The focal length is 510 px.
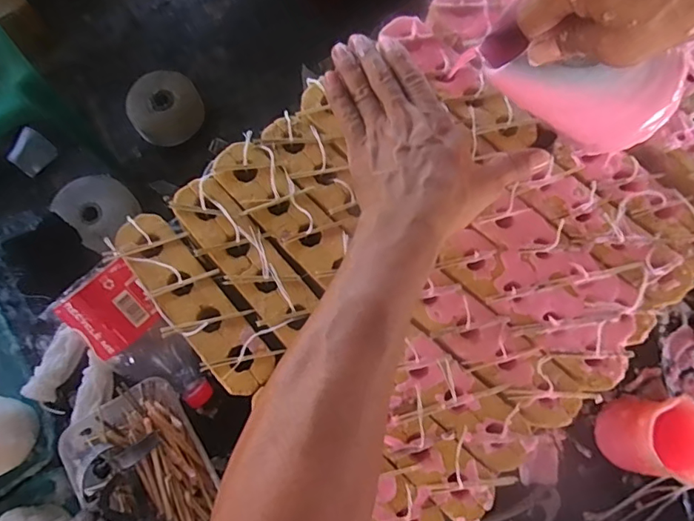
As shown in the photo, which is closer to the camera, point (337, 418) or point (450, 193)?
point (337, 418)

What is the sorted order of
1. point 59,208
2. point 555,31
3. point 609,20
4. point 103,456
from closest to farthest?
point 609,20, point 555,31, point 103,456, point 59,208

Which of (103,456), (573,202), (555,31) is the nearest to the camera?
(555,31)

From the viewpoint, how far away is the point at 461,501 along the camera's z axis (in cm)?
37.6

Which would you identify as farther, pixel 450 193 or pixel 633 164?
pixel 633 164

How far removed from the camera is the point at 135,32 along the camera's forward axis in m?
1.486

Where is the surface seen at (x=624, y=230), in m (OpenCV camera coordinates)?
(0.222, -0.025, 0.430)

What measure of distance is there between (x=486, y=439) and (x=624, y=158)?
25.8 centimetres

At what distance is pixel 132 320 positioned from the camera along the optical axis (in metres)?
0.483

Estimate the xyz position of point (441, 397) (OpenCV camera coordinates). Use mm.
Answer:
(69, 102, 391)

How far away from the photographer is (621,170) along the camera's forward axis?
444mm

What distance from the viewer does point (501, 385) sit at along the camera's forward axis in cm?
39.9

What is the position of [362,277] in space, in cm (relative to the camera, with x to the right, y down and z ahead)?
(0.9, 1.1, 32.6)

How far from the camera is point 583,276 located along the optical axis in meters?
0.417

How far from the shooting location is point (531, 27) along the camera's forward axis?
31.8 cm

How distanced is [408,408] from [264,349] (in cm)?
11.7

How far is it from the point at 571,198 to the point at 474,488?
0.241 metres

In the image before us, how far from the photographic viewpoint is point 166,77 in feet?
4.505

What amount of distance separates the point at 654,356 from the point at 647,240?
0.262 metres

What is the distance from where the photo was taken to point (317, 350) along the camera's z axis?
309mm

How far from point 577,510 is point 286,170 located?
48.4cm

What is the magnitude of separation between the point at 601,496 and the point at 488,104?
17.62 inches
